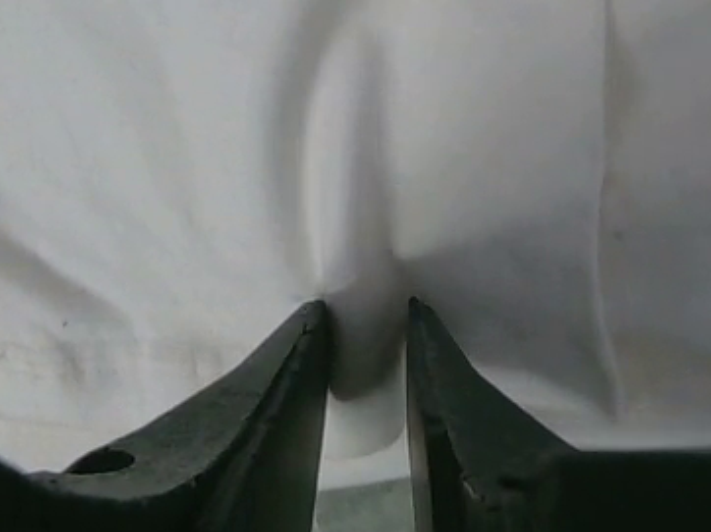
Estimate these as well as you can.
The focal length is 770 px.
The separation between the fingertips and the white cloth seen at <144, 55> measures 3 in.
